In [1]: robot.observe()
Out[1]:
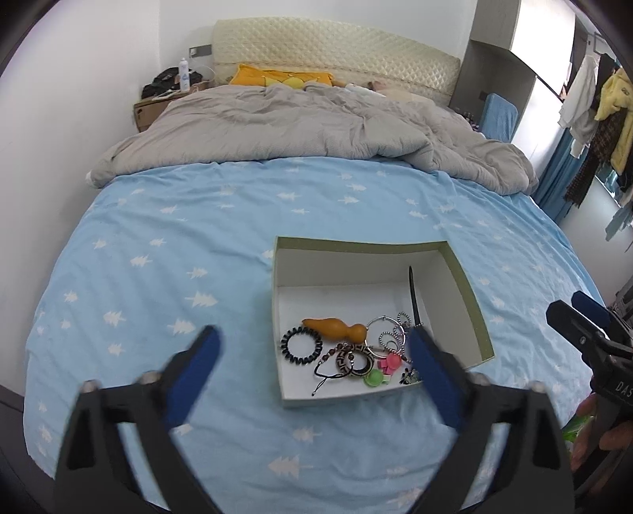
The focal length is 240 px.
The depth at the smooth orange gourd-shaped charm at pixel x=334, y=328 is 0.306 m.
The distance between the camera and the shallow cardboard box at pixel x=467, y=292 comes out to 0.267 m.
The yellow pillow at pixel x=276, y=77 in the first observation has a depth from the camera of 1.099 m.
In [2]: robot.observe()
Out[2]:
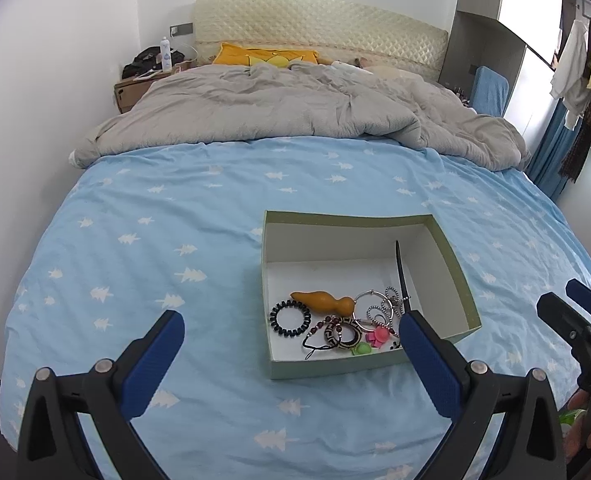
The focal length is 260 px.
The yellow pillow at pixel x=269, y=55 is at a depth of 1.167 m.
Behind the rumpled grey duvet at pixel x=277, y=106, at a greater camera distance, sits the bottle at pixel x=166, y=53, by 0.327 m.
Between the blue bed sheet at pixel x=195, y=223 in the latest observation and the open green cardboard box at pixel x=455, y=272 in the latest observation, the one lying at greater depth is the blue bed sheet.
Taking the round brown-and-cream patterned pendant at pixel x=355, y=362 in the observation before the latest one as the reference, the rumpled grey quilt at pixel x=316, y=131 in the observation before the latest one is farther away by 0.317 m.
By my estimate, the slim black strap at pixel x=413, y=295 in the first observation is 0.326 m from the camera.
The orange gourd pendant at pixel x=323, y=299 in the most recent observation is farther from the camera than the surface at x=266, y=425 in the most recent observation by 0.097 m.
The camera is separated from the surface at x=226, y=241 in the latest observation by 0.400 m.
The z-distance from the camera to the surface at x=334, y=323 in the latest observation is 0.317 m.
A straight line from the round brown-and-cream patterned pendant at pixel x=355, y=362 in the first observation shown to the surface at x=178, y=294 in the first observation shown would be 0.272 m long.
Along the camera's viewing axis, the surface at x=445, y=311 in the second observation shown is 0.291 m out.
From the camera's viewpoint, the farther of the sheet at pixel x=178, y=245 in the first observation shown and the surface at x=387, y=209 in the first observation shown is the surface at x=387, y=209 in the first observation shown.
